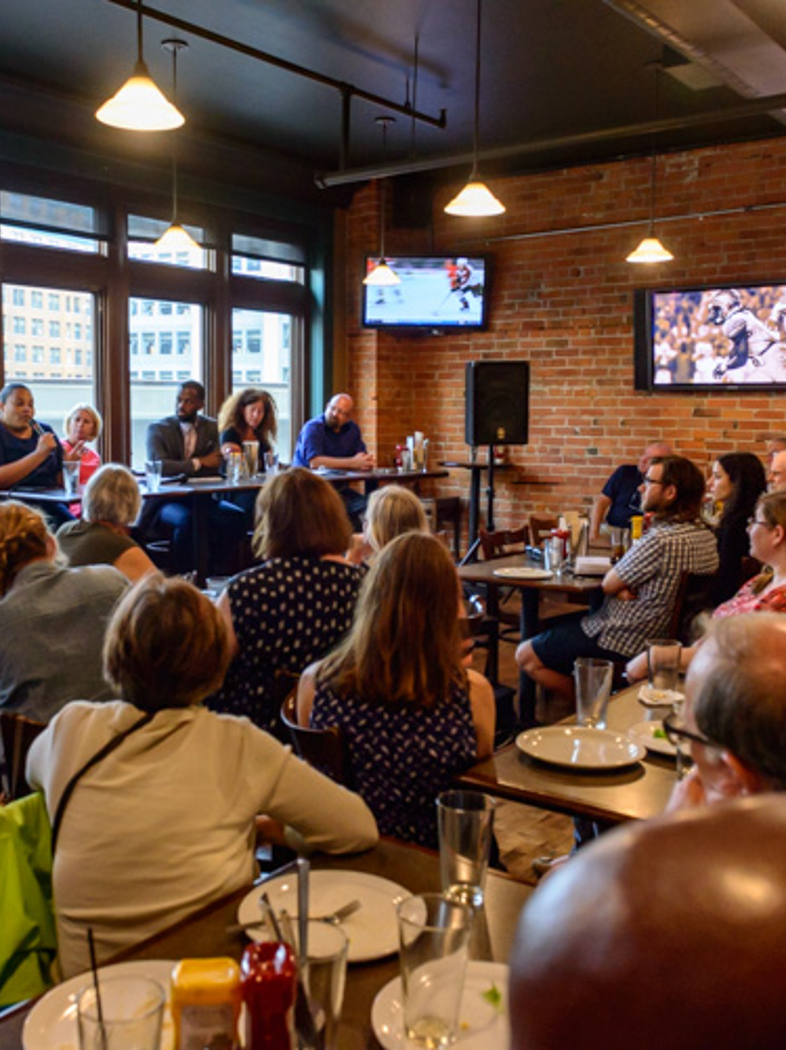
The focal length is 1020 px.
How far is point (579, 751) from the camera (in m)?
2.170
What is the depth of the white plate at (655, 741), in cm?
225.4
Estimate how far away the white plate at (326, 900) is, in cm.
144.7
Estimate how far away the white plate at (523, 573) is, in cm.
455.9
